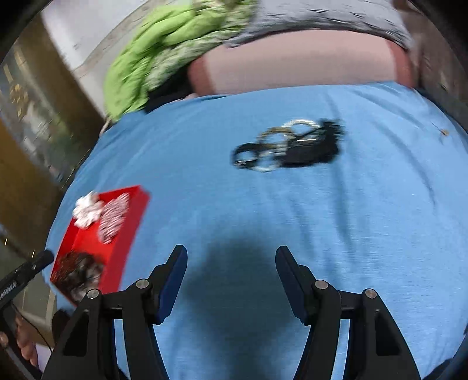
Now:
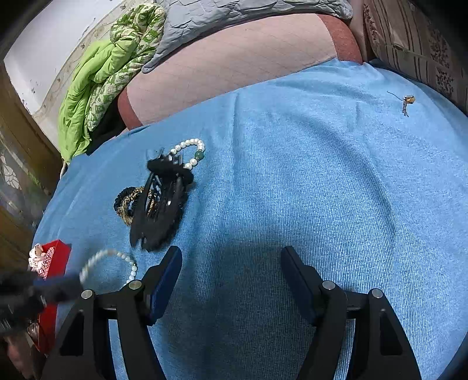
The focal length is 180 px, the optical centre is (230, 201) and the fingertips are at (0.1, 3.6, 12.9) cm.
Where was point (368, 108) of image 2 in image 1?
[421, 133]
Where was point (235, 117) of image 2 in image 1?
[333, 111]
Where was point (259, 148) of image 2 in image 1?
[362, 141]
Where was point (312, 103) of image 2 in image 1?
[388, 118]
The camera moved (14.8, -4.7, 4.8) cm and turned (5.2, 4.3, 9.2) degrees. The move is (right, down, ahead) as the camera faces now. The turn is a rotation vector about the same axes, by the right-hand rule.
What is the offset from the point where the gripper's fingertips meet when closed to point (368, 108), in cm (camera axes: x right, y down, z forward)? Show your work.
Match in image 1: (421, 133)
Lens distortion: too large to triangulate
Estimated depth ≈ 16.5 cm
Right of the camera ≈ 18.7 cm
Down from the camera ≈ -12.6 cm
From the fingertips = (right, down, depth) - fingertips = (18.7, -12.6, 16.5) - (0.1, 3.6, 12.9) = (18.6, -16.2, 3.6) cm
Between the fingers? no
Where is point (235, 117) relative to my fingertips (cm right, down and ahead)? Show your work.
Match in image 1: (333, 111)
Lens distortion: too large to triangulate
Estimated depth ≈ 26.6 cm
Right of the camera ≈ 0.7 cm
Down from the camera ≈ -13.4 cm
From the fingertips = (right, down, depth) - fingertips = (0.7, -13.4, 26.6) - (0.1, 3.6, 12.9) = (0.6, -17.0, 13.7) cm
Between the fingers? no
